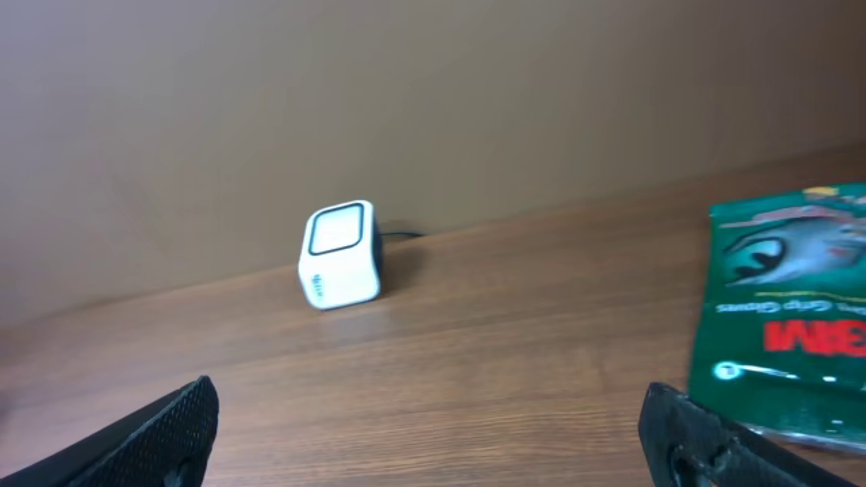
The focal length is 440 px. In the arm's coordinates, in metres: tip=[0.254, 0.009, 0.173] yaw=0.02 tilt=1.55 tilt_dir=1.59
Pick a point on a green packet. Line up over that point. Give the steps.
Green packet: at (780, 340)
Where the gripper would land: below the picture
Error right in the picture ≈ 0.201 m
Error up in the picture ≈ 0.167 m
Picture right, in the arm's axes = (cos(yaw), sin(yaw)) = (cos(0.02), sin(0.02)) = (1.000, 0.020)
Picture up, in the arm's axes = (-sin(yaw), cos(yaw)) = (-0.020, 1.000)
Move = error right × picture right + error up × picture up = 0.201 × (1.000, 0.020) + 0.167 × (-0.020, 1.000) = (0.198, 0.171) m
Goal = tip + move = (0.254, 0.009) + (0.198, 0.171) = (0.452, 0.180) m
Distance to move = √(0.198² + 0.171²) = 0.262 m
Lined up already (within 0.02 m)? 0.262 ≥ 0.02, so no
